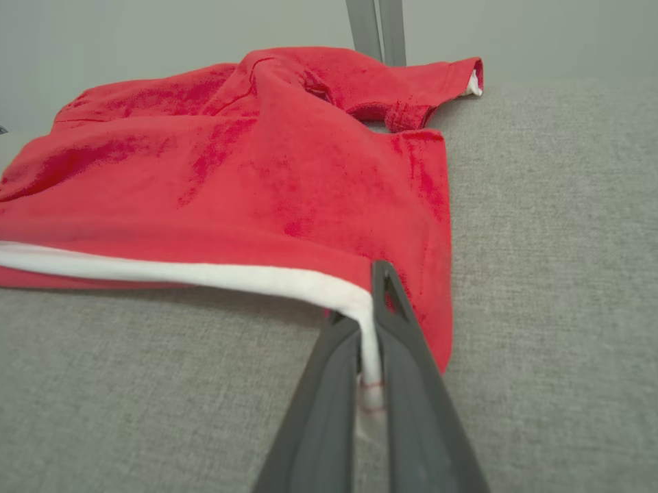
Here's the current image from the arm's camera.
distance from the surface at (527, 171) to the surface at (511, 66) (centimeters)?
39.6 cm.
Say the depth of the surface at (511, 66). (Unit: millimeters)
447 mm.
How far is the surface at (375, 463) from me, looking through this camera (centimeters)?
9.4 cm.
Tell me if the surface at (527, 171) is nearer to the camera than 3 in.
No.
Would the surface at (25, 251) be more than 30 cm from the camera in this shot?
No.
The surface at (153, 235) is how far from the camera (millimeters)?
159 mm.
